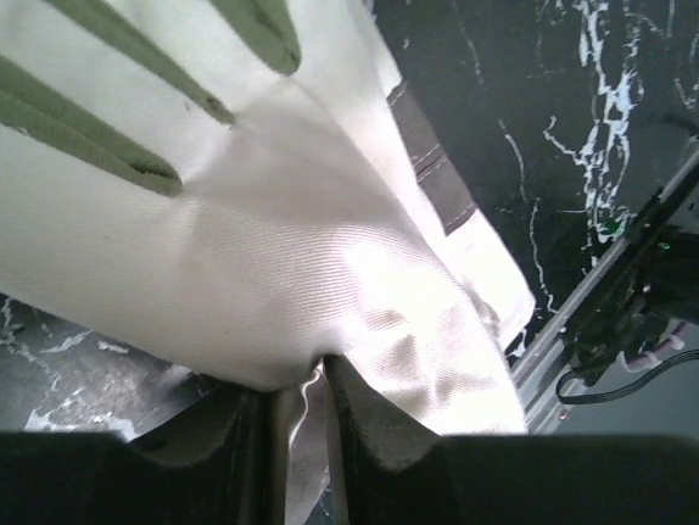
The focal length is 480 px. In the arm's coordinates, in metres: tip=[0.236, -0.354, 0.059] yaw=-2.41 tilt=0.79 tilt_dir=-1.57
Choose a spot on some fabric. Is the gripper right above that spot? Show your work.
Fabric: at (300, 249)
Spot straight below the gripper: (233, 314)
Gap right in the picture ≈ -0.012 m, after correcting for the viewing angle (in raw pixels, the point is right of the landing spot)
Gap up in the picture ≈ 0.039 m
Picture right, in the arm's axes = (cos(yaw), sin(yaw)) = (cos(-2.41), sin(-2.41)) = (-0.744, -0.668)
Picture up, in the arm's axes = (-sin(yaw), cos(yaw)) = (0.668, -0.744)
Move = gap right × picture right + gap up × picture up = -0.012 × (-0.744, -0.668) + 0.039 × (0.668, -0.744) = (0.035, -0.021) m
Goal = tip + move = (0.236, -0.354) + (0.035, -0.021) = (0.271, -0.375) m
Length of the move = √(0.035² + (-0.021)²) = 0.041 m
Lined up (within 0.02 m)? 0.041 ≥ 0.02, so no
